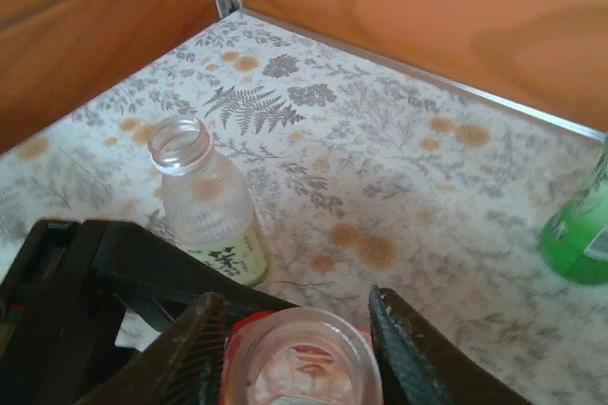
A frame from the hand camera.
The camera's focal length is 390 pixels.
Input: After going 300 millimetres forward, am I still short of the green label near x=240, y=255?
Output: No.
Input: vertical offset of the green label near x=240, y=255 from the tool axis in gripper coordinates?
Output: The gripper should go 4.7 inches down.
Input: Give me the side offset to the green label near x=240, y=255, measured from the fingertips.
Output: Approximately 1.6 inches to the left.
